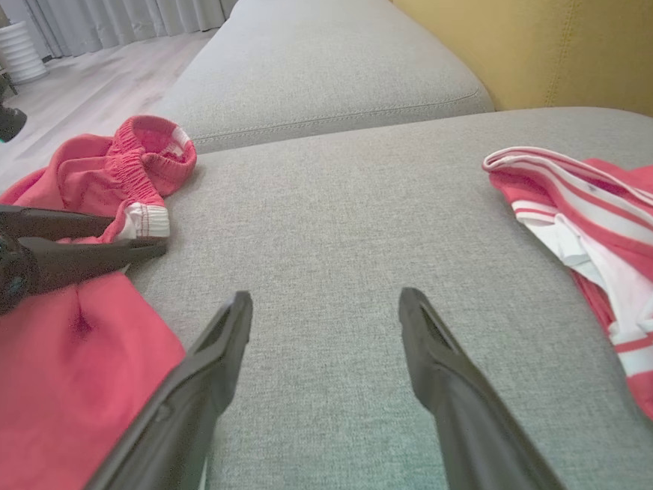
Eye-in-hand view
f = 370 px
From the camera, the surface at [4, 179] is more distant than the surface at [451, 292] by 117.3 centimetres.
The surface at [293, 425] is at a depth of 15.1 centimetres.
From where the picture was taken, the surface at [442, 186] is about 27.2 centimetres away.
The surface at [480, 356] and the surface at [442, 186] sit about 14.1 centimetres from each other.
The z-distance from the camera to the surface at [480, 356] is 16.6 centimetres.
